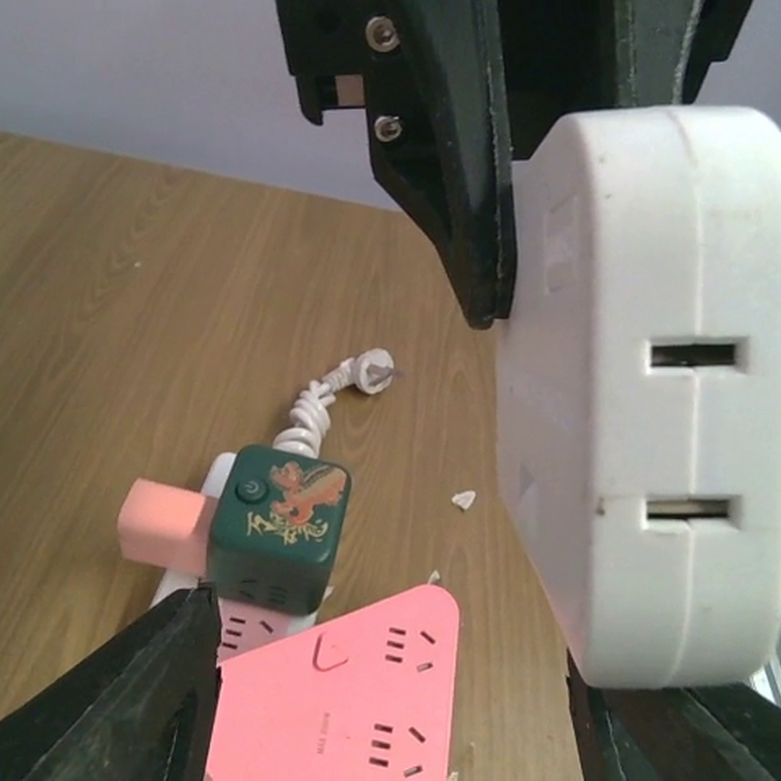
lateral correction for the dark green cube adapter:
Left.
the pink block at (163, 519) from gripper fingertips:
220 mm.
